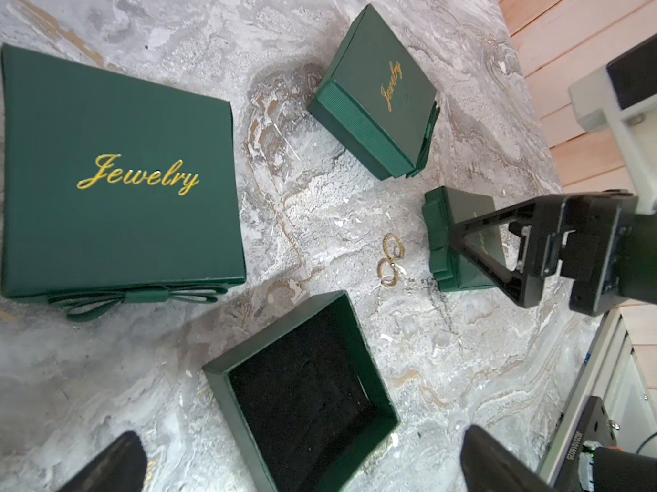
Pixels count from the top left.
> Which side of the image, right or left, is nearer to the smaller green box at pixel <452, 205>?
Right
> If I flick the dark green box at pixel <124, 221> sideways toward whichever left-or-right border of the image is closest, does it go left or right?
Left
